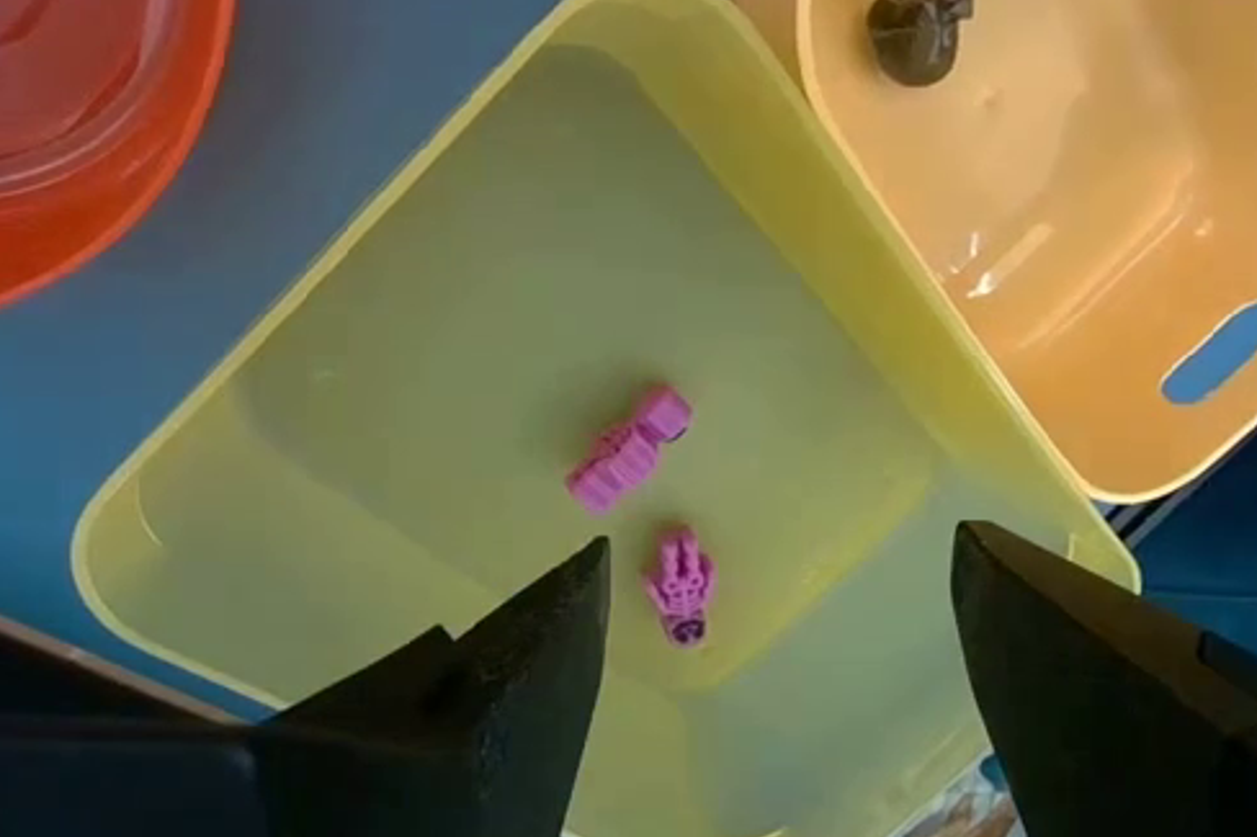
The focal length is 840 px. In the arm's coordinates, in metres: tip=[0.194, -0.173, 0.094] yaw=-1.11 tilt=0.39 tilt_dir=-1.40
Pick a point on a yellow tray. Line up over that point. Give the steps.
Yellow tray: pixel (500, 462)
Spot straight below the gripper: (573, 320)
Gap right in the image ≈ -0.019 m
Gap up in the image ≈ -0.034 m
Image right, in the arm's axes = (cos(yaw), sin(yaw)) = (cos(-1.11), sin(-1.11)) = (0.445, -0.896)
Image up, in the arm's axes = (-sin(yaw), cos(yaw)) = (0.896, 0.445)
Move = gap right × image right + gap up × image up = -0.019 × (0.445, -0.896) + (-0.034) × (0.896, 0.445) = (-0.039, 0.002) m
New position = tip + move = (0.194, -0.173) + (-0.039, 0.002) = (0.155, -0.171) m
Distance to move = √((-0.039)² + 0.002²) = 0.039 m
Lined up already (within 0.02 m)? 0.039 ≥ 0.02, so no
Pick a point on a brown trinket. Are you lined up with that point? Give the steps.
Brown trinket: pixel (915, 24)
Spot straight below the gripper: (573, 320)
Gap right in the image ≈ 0.071 m
Gap up in the image ≈ 0.062 m
Image right, in the arm's axes = (cos(yaw), sin(yaw)) = (cos(-1.11), sin(-1.11)) = (0.445, -0.896)
Image up, in the arm's axes = (-sin(yaw), cos(yaw)) = (0.896, 0.445)
Move = gap right × image right + gap up × image up = 0.071 × (0.445, -0.896) + 0.062 × (0.896, 0.445) = (0.087, -0.036) m
New position = tip + move = (0.194, -0.173) + (0.087, -0.036) = (0.281, -0.209) m
Distance to move = √(0.087² + (-0.036)²) = 0.094 m
Lined up (within 0.02 m)? 0.094 ≥ 0.02, so no
